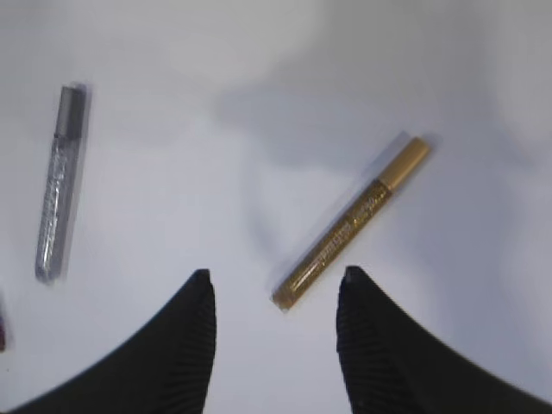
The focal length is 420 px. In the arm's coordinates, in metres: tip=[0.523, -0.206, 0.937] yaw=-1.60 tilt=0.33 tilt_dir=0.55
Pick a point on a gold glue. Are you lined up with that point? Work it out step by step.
Gold glue: at (353, 223)
Spot straight below the gripper: (312, 196)
Gap right in the picture ≈ 0.024 m
Gap up in the picture ≈ -0.013 m
Picture right, in the arm's axes = (cos(yaw), sin(yaw)) = (cos(-1.60), sin(-1.60)) = (-0.029, -1.000)
Picture up, in the arm's axes = (-sin(yaw), cos(yaw)) = (1.000, -0.029)
Move = gap right × picture right + gap up × picture up = 0.024 × (-0.029, -1.000) + (-0.013) × (1.000, -0.029) = (-0.014, -0.024) m
Goal = tip + move = (0.523, -0.206) + (-0.014, -0.024) = (0.509, -0.230) m
Distance to move = √((-0.014)² + (-0.024)²) = 0.028 m
Lined up (within 0.02 m)? 0.028 ≥ 0.02, so no
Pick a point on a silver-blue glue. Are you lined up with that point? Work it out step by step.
Silver-blue glue: at (58, 183)
Spot straight below the gripper: (312, 196)
Gap right in the picture ≈ -0.166 m
Gap up in the picture ≈ 0.007 m
Picture right, in the arm's axes = (cos(yaw), sin(yaw)) = (cos(-1.60), sin(-1.60)) = (-0.029, -1.000)
Picture up, in the arm's axes = (-sin(yaw), cos(yaw)) = (1.000, -0.029)
Move = gap right × picture right + gap up × picture up = -0.166 × (-0.029, -1.000) + 0.007 × (1.000, -0.029) = (0.012, 0.166) m
Goal = tip + move = (0.523, -0.206) + (0.012, 0.166) = (0.535, -0.040) m
Distance to move = √(0.012² + 0.166²) = 0.166 m
Lined up (within 0.02 m)? 0.166 ≥ 0.02, so no
